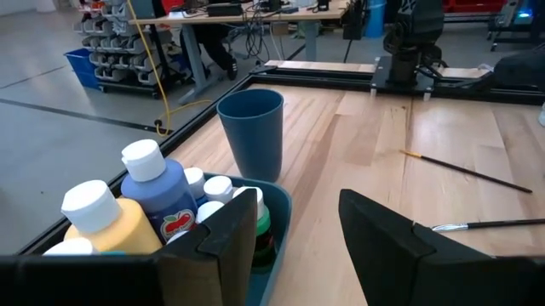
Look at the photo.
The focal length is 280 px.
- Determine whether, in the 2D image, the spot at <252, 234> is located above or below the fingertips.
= below
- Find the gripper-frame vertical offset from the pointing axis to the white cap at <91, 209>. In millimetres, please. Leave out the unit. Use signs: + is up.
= -31
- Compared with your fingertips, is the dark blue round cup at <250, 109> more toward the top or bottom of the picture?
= top
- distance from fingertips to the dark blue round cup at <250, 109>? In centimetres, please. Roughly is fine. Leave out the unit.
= 30
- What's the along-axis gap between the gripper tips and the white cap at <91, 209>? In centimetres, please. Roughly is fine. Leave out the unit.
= 4
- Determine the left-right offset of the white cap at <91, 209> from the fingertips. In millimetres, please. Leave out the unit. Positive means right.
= -119
